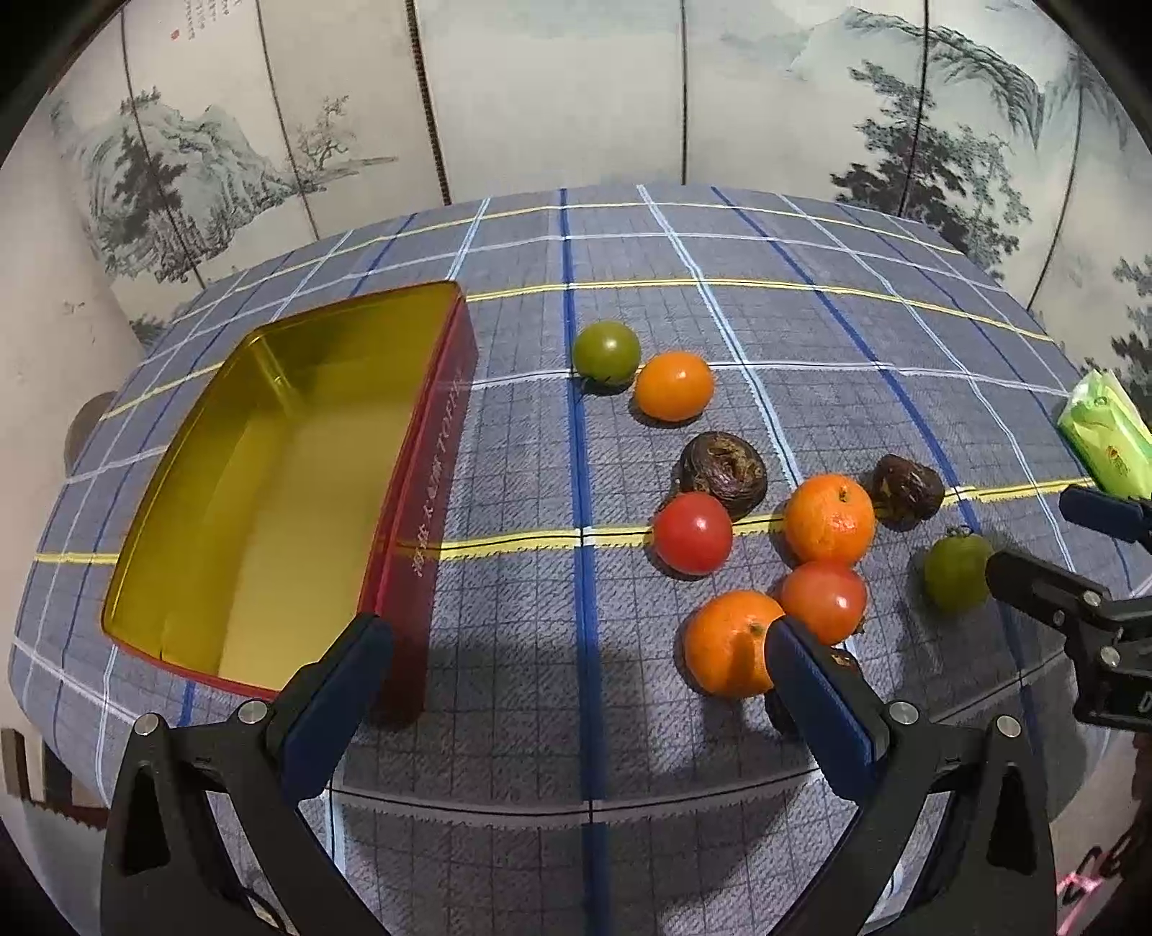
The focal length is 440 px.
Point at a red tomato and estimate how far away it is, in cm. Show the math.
Pixel: (693, 528)
Endpoints: (693, 492), (693, 574)
Span in the image = 574 − 492 = 82 px
True span ≈ 3.1 cm
Depth = focal length × true span / span in the image = 440 × 3.1 / 82 = 16.6 cm
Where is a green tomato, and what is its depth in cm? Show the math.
Pixel: (605, 352)
Endpoints: (572, 353), (640, 353)
Span in the image = 640 − 572 = 68 px
True span ≈ 3.5 cm
Depth = focal length × true span / span in the image = 440 × 3.5 / 68 = 22.6 cm
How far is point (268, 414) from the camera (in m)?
0.256
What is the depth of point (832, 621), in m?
0.129
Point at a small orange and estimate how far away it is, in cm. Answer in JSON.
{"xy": [674, 384], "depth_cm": 20.0}
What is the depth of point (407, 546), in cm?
14.9
